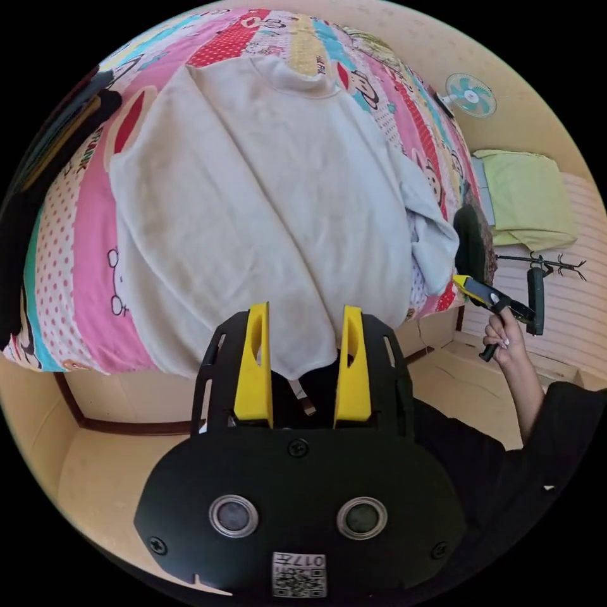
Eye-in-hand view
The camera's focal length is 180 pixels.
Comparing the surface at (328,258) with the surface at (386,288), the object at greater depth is the surface at (386,288).
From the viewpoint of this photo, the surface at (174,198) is one hundred forty-five millimetres away.
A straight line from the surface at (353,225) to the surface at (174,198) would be two hundred forty-six millimetres long.
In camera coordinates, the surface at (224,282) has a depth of one hundred ninety-three millimetres.
